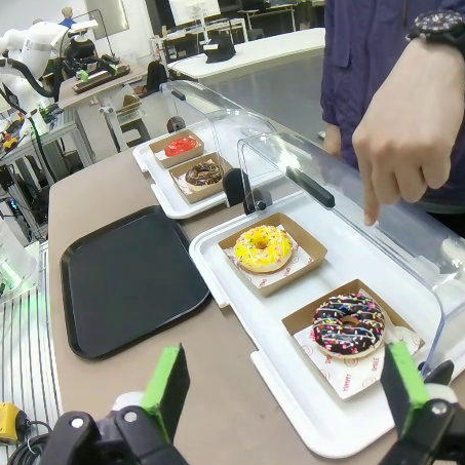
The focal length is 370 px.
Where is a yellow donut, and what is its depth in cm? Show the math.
Position in the image: (264, 247)
Edge pixels: (234, 249), (292, 249)
Apparent size = 292 − 234 = 58 px
Actual size ≈ 9.2 cm
Distance = focal length × actual size ÷ apparent size = 370 × 9.2 ÷ 58 = 58.7 cm
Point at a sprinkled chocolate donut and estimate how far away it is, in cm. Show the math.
Position in the image: (348, 322)
Edge pixels: (313, 329), (384, 322)
Apparent size = √((384 − 313)² + (329 − 322)²) = 71 px
Actual size ≈ 8.9 cm
Distance = focal length × actual size ÷ apparent size = 370 × 8.9 ÷ 71 = 46.4 cm
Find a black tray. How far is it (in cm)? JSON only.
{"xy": [131, 280], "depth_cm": 63.2}
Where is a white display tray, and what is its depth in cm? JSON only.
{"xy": [335, 427], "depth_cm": 38.3}
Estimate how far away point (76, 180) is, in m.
1.002
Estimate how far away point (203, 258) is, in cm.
61.4
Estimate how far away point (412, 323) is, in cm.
47.3
